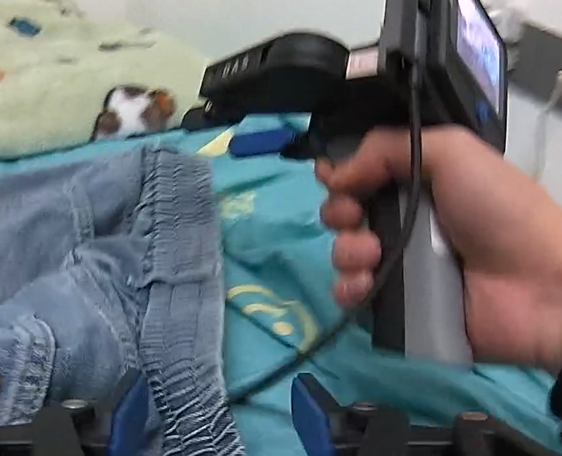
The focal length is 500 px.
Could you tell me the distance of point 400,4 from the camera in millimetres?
199

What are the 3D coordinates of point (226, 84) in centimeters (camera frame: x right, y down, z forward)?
(-2.7, -7.4, 24.7)

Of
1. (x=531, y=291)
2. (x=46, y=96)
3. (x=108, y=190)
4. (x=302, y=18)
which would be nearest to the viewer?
(x=531, y=291)

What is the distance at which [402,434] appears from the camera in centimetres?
8.7

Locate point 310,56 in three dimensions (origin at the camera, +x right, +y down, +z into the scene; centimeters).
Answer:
(1.5, -7.8, 21.5)

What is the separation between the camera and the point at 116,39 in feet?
2.314

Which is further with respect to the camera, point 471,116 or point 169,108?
point 169,108

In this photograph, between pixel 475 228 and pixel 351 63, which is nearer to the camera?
pixel 475 228

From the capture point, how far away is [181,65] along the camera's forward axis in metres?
0.629

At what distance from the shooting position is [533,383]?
325 mm

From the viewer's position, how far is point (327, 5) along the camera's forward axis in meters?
0.697

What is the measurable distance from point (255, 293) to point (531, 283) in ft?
0.683

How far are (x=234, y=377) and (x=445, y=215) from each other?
0.164m

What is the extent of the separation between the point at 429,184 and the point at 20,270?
0.232 metres

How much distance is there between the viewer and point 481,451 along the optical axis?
3.08 inches

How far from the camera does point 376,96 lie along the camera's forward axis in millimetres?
209

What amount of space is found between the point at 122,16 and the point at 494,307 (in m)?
1.298

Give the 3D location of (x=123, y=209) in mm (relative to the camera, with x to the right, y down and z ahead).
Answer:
(-114, -15, 348)

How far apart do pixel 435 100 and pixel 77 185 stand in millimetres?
261

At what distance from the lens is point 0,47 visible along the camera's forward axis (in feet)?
1.806

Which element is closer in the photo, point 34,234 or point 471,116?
point 471,116

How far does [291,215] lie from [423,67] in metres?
0.267

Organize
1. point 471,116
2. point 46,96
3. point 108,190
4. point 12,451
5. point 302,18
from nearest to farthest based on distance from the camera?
point 12,451 < point 471,116 < point 108,190 < point 46,96 < point 302,18
